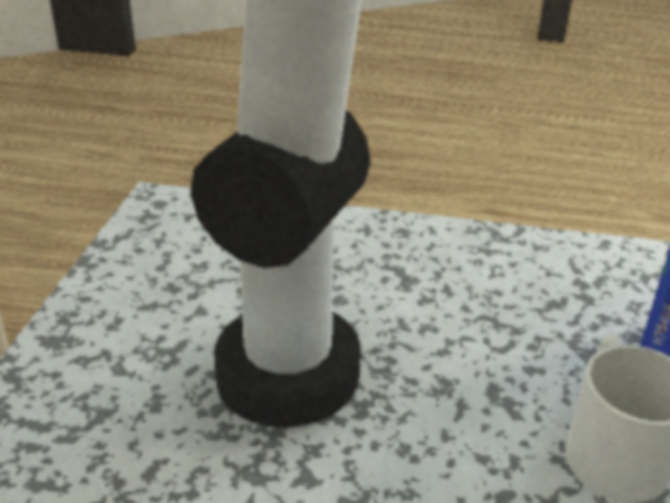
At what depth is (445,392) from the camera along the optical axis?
607 millimetres

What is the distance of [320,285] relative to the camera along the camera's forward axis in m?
0.542

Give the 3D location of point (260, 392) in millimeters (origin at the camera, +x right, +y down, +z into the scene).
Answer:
(-52, 99, 560)

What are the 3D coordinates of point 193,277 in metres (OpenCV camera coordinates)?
(-0.126, 0.023, 0.724)

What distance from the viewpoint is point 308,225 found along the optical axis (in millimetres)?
470

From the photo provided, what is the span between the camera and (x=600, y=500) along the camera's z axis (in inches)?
20.67

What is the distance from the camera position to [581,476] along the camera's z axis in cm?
53.6

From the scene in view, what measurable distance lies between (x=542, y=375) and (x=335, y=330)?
0.170 m

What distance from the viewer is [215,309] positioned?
688mm

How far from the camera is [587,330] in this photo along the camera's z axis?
66.9 cm

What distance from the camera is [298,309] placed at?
0.542m
